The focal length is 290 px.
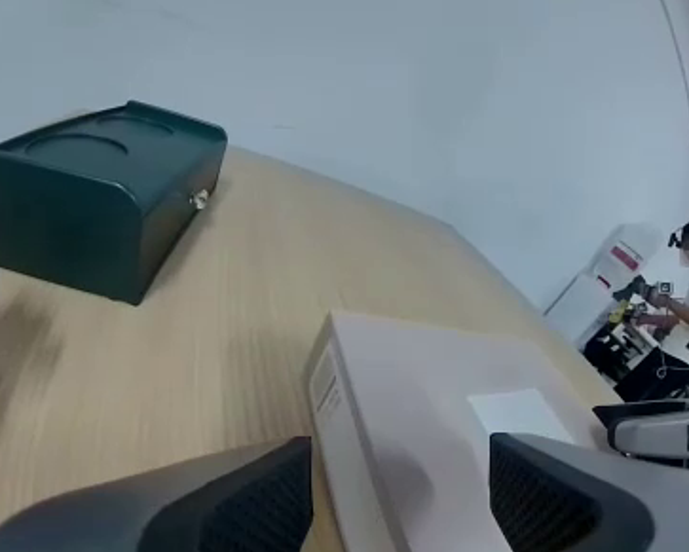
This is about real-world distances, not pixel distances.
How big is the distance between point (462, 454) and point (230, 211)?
34.4cm

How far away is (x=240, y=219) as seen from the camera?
340mm

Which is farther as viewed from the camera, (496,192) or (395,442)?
(496,192)

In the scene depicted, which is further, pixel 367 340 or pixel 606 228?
pixel 606 228

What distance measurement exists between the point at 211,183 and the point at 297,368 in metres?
0.258

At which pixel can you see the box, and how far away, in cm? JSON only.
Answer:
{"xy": [416, 480], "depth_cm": 9.5}

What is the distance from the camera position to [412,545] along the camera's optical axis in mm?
73

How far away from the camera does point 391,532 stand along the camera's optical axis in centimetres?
7.8

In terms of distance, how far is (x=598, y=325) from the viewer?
1.372 m

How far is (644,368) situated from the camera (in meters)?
0.985

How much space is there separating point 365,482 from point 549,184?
48.77 inches

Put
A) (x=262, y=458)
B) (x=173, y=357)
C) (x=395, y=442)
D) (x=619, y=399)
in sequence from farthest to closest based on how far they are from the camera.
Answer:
(x=619, y=399) > (x=173, y=357) > (x=395, y=442) > (x=262, y=458)

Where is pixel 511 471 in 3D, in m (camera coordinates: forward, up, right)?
(0.062, -0.056, 0.046)

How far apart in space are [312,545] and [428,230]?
0.673 m

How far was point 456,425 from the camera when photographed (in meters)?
0.125

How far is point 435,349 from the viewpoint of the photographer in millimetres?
173

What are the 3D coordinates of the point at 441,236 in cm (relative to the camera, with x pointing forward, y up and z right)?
(70.8, 10.6, 24.6)

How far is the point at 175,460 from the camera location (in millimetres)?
118
